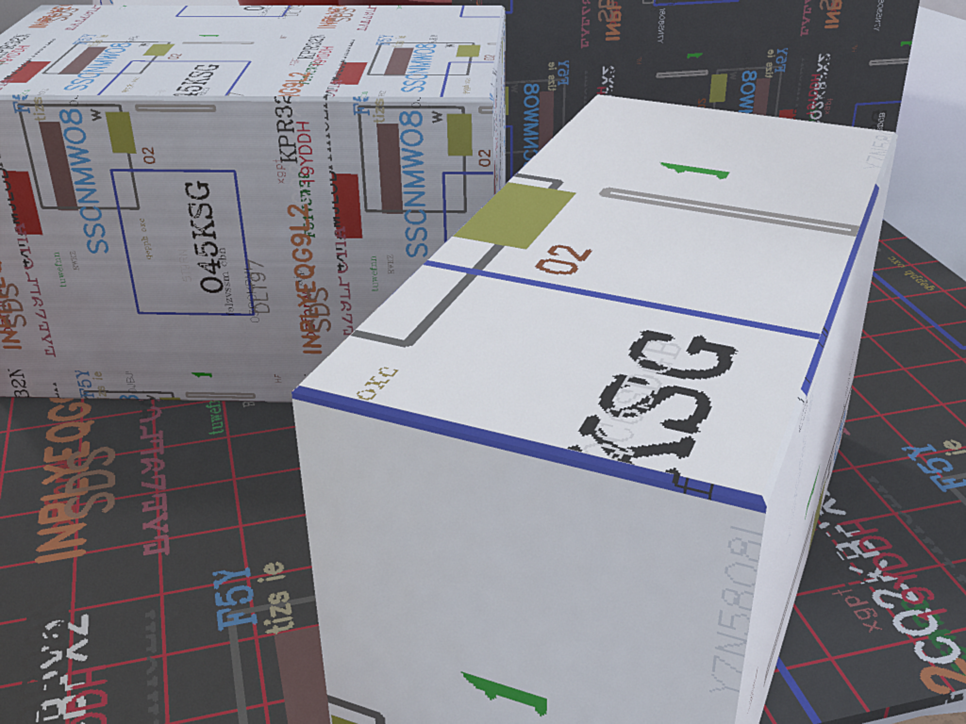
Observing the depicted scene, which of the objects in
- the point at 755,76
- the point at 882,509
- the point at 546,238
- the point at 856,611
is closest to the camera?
the point at 546,238

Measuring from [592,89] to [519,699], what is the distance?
211 mm

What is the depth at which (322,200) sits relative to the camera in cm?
24.9

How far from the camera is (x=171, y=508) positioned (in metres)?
0.244

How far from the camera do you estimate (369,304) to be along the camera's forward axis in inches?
10.30

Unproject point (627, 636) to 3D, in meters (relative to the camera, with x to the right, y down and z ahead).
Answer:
(0.018, 0.035, 0.149)

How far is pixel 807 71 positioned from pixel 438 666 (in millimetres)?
235

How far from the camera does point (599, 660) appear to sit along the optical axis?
0.153m

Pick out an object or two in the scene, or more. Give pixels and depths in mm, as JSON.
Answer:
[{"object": "box", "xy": [596, 428], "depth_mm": 142}]

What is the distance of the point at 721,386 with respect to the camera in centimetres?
15.0

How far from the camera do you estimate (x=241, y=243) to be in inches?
10.04

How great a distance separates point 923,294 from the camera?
31.9 cm

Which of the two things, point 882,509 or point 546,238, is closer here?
point 546,238

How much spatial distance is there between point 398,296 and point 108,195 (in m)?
0.108

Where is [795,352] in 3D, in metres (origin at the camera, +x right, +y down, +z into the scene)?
(0.042, -0.001, 0.157)

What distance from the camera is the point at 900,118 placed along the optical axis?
44.2cm

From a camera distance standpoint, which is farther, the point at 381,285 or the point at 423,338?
the point at 381,285

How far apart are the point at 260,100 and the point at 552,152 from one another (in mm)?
63
